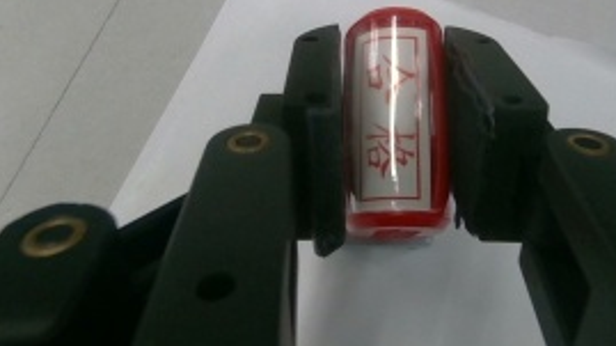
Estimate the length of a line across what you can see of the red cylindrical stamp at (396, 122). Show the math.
Physical size: about 4.9 cm
Edges: (396, 8), (396, 237)
Size in pixels = 237 - 8 = 229 px
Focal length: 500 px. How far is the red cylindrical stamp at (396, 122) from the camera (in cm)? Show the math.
Distance from the camera = focal length * physical size / size in pixels = 500 * 4.9 / 229 = 10.7 cm
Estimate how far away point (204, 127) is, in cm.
13.9
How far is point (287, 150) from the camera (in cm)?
7.8
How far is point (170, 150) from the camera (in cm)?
13.7
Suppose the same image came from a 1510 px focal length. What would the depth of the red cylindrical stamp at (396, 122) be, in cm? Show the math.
Distance from the camera = focal length * physical size / size in pixels = 1510 * 4.9 / 229 = 32.3 cm
